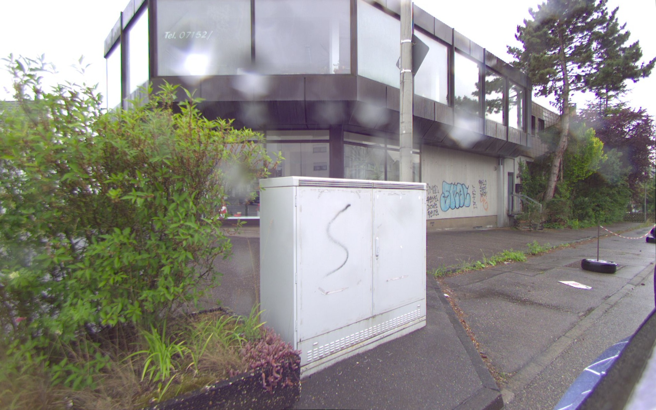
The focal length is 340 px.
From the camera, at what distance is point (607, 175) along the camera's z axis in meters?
19.0

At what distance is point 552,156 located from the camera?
19626 millimetres

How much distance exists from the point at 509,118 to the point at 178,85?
16.6m

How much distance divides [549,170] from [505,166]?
12.2ft

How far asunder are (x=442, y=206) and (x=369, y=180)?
477 inches

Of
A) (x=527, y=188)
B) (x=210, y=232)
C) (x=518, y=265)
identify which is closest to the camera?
(x=210, y=232)

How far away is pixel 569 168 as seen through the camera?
64.1 ft

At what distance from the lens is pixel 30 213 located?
1.79m

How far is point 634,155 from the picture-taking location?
2392cm

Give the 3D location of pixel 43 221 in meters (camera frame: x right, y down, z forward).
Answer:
(-1.47, 0.10, 1.78)

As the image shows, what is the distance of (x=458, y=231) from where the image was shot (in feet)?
45.3

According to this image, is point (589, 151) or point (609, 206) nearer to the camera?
point (589, 151)

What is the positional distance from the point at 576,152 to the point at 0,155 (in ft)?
77.9

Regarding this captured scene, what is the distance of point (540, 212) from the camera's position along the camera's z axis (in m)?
16.3

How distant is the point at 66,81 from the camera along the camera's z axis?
218 cm

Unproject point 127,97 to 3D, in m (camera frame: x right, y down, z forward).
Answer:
(-1.05, -0.53, 1.81)

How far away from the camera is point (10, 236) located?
1842mm

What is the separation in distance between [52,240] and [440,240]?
33.0ft

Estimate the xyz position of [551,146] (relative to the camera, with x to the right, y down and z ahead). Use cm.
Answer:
(1345, -311, 2000)

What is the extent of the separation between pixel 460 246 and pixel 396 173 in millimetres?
5932

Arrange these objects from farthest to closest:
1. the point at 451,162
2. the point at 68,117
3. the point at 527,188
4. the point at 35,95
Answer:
the point at 527,188
the point at 451,162
the point at 35,95
the point at 68,117

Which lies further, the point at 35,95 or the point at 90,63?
the point at 35,95

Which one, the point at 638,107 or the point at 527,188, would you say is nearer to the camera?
the point at 527,188
